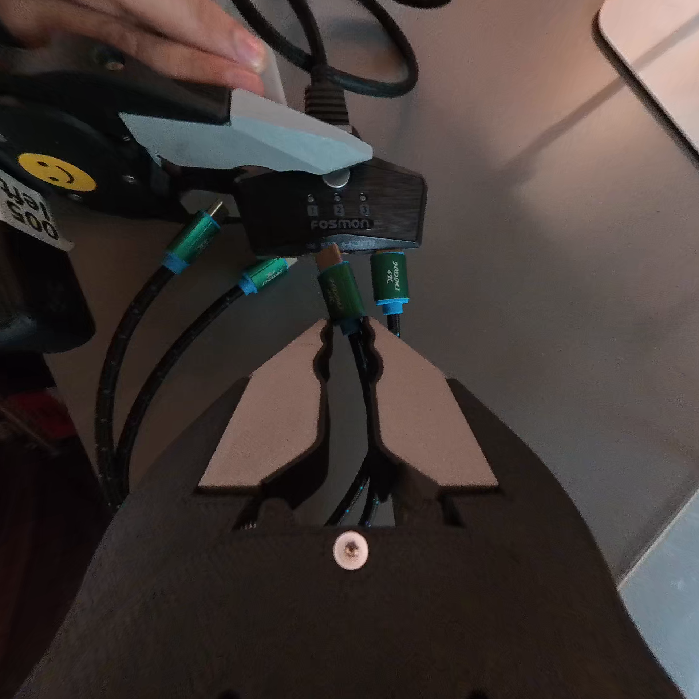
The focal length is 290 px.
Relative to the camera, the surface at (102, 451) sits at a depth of 16.2 cm.
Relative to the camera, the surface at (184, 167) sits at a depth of 15.3 cm.
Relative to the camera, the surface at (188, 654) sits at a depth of 3.9 cm.
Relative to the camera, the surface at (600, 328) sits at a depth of 19.2 cm.
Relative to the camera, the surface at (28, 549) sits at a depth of 22.2 cm.
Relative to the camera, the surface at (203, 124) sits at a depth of 11.4 cm.
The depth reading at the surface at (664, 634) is 16.8 cm.
